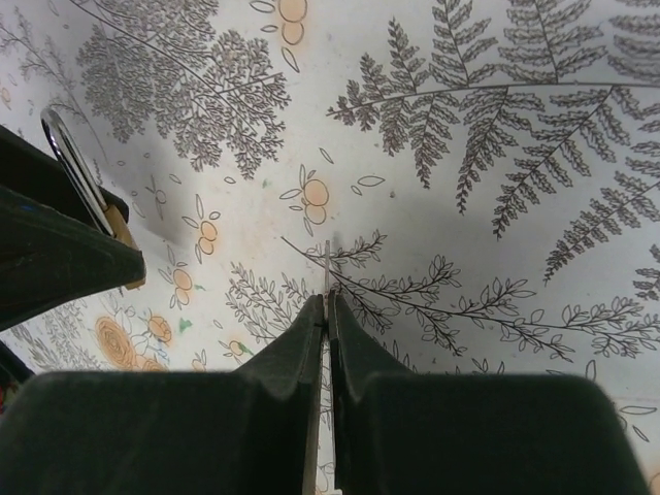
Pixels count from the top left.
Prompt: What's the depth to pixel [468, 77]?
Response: 10.8 cm

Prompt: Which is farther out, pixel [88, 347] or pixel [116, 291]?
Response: pixel [88, 347]

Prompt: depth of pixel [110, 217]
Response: 16.2 cm

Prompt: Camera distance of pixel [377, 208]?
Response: 13.4 cm

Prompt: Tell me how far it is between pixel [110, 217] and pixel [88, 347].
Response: 16.4 cm

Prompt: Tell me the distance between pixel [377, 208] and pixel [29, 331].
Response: 33.5 cm

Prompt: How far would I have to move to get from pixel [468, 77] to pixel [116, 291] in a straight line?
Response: 21.9 cm

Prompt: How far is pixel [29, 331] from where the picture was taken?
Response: 32.7 cm

